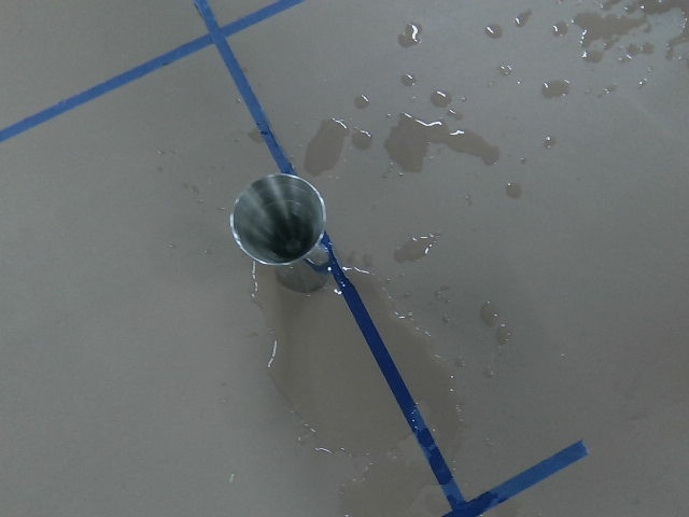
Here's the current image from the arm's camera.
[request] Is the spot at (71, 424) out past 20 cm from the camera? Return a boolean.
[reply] true
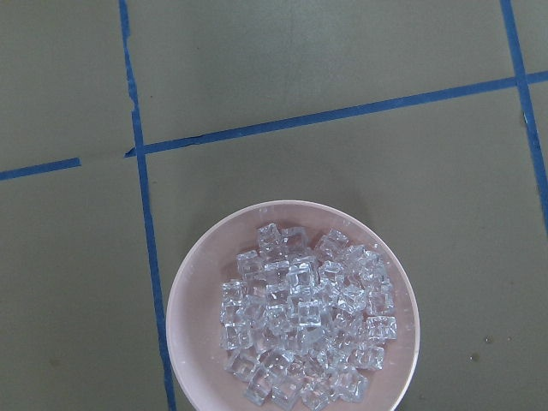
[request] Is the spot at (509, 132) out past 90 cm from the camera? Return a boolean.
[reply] false
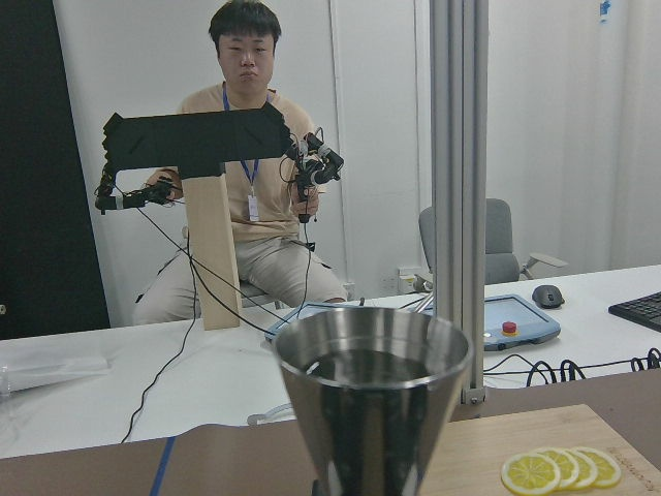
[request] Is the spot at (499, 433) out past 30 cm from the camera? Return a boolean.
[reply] true
